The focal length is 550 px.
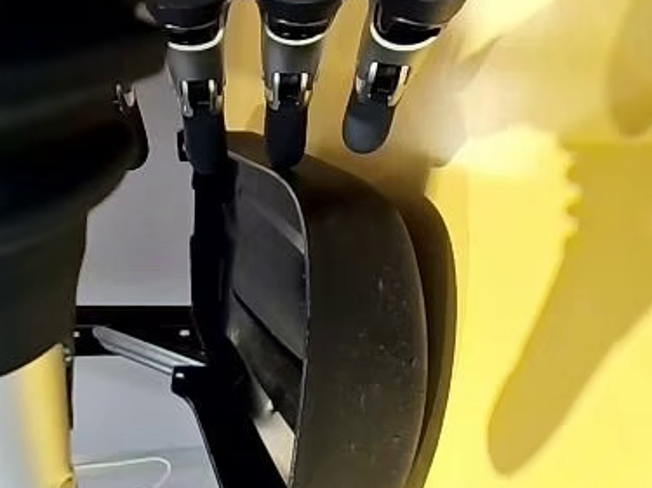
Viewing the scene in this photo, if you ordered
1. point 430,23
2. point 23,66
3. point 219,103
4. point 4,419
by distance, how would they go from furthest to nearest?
1. point 219,103
2. point 430,23
3. point 4,419
4. point 23,66

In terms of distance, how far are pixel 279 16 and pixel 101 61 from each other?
88 millimetres

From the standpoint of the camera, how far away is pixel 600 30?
0.447ft

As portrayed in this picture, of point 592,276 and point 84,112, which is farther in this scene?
point 592,276

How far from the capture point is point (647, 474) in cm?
12.1

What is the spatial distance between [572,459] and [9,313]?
0.133 metres

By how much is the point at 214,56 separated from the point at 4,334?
0.357 ft

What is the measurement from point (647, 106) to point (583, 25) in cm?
2.9

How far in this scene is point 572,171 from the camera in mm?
143

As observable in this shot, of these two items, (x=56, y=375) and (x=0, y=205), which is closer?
(x=0, y=205)

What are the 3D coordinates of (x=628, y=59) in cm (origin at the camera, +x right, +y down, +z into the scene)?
(6.5, -4.0, 12.9)

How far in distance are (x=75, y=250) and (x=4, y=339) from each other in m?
0.013

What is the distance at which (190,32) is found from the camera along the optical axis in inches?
5.42

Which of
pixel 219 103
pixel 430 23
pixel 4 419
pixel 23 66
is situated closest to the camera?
pixel 23 66

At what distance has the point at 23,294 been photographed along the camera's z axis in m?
0.059

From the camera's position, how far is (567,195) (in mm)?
145

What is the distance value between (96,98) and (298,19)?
0.086 metres

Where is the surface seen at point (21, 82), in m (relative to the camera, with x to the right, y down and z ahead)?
(-0.026, -0.014, 0.045)

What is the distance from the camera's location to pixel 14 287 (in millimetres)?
58

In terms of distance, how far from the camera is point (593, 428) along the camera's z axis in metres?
0.135

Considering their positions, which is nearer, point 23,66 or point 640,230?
point 23,66

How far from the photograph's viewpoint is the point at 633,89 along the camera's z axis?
0.418 ft

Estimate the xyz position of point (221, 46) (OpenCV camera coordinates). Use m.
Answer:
(-0.029, -0.054, 0.148)
